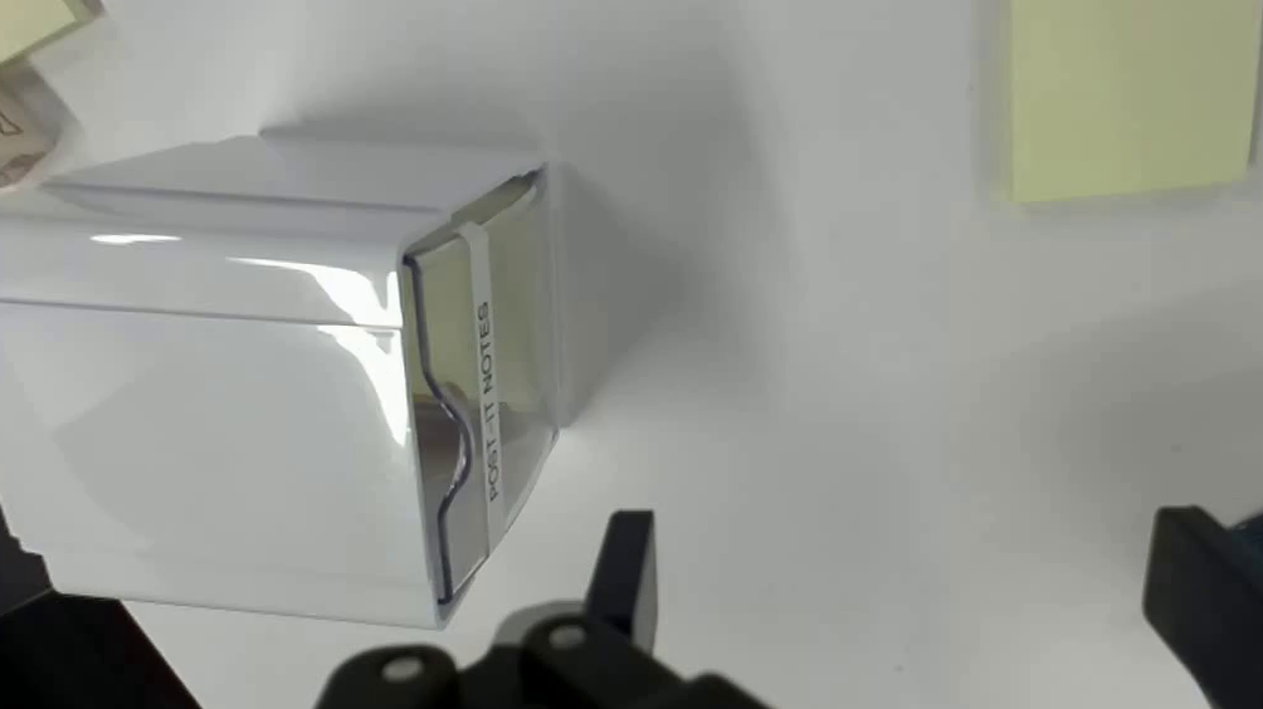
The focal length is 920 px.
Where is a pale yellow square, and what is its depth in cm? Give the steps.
Position in the image: (1134, 30)
Edges: (1010, 81), (1257, 81)
Apparent size = 1257 - 1010 = 247 px
Physical size: about 7.6 cm
Depth = focal length * physical size / apparent size = 920 * 7.6 / 247 = 28.3 cm
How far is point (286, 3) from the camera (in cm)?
32.1
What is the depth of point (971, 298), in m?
0.338
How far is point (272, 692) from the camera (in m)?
0.458
